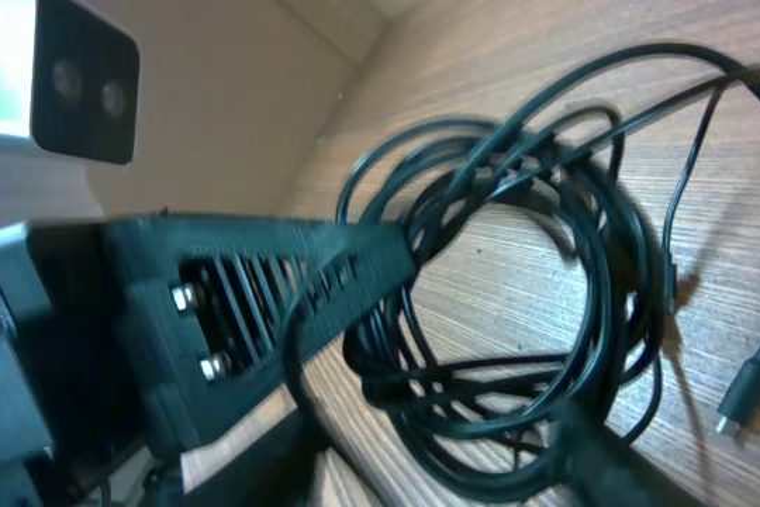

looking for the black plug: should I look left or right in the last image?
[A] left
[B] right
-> [B]
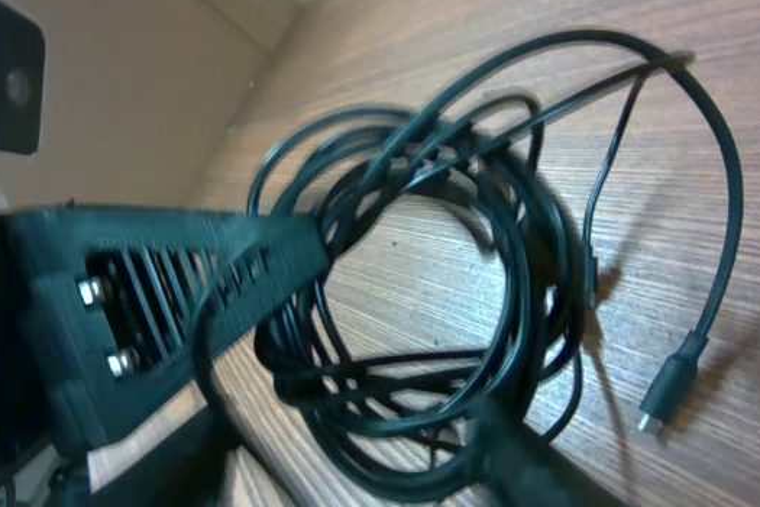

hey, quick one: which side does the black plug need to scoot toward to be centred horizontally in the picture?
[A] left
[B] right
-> [A]
